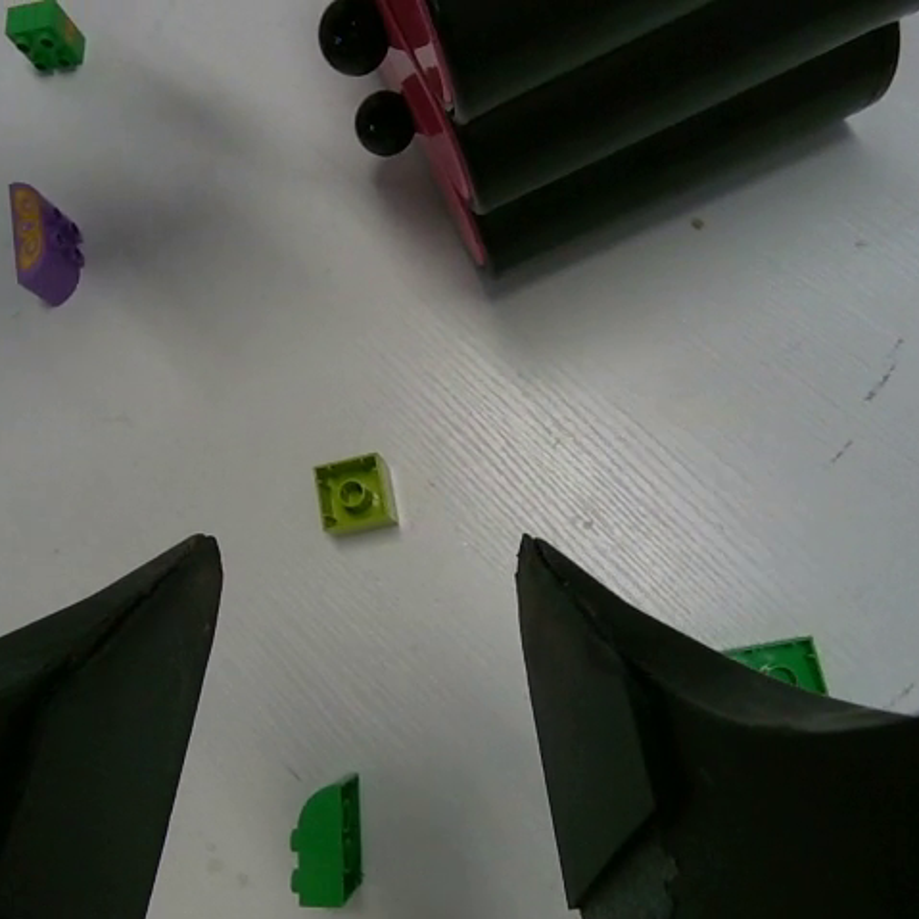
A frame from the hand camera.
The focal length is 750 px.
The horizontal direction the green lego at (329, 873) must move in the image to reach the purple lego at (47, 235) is left.
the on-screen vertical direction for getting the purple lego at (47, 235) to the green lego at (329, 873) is down
